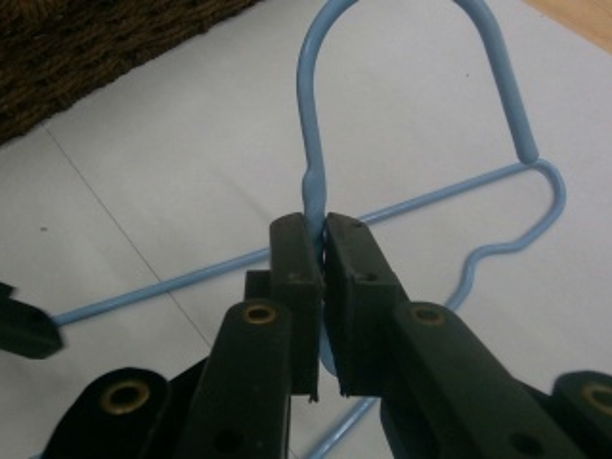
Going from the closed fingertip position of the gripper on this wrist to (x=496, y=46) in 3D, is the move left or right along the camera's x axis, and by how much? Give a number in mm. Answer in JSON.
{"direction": "right", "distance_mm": 53}

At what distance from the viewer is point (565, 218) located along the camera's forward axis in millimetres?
220

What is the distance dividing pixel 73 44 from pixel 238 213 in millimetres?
123

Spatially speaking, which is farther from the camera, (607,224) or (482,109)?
(482,109)

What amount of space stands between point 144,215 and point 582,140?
243 mm

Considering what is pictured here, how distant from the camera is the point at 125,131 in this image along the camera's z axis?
0.225 metres

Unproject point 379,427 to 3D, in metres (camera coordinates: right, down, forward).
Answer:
(0.030, 0.081, 0.172)

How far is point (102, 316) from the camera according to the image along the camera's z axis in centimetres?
18.3

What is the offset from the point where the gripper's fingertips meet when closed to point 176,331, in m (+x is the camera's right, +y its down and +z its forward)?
(-0.059, 0.039, 0.070)

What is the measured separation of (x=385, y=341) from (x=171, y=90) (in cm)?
21.4

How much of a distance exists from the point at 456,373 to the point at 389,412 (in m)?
0.021

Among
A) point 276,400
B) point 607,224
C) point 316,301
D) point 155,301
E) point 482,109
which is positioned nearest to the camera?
point 276,400

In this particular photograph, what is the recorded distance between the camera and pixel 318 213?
0.110m

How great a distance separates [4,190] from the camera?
205 mm

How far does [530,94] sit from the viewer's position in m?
0.255

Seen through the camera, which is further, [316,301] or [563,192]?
[563,192]

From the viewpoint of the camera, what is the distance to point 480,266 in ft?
0.676

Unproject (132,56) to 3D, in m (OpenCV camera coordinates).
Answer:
(-0.102, -0.102, 0.236)

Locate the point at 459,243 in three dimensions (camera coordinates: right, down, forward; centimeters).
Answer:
(7.5, 0.7, 21.1)

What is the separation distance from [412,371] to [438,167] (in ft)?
0.599

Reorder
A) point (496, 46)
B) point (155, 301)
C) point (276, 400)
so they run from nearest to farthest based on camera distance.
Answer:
1. point (276, 400)
2. point (496, 46)
3. point (155, 301)

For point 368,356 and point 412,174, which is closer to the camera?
point 368,356

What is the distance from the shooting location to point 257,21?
0.267m

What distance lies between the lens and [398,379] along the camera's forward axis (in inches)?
2.81

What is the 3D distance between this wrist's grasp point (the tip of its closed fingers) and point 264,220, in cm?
9.9

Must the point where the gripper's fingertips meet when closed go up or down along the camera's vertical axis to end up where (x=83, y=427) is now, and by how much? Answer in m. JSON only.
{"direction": "down", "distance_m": 0.018}

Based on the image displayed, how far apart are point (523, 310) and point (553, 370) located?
0.089ft
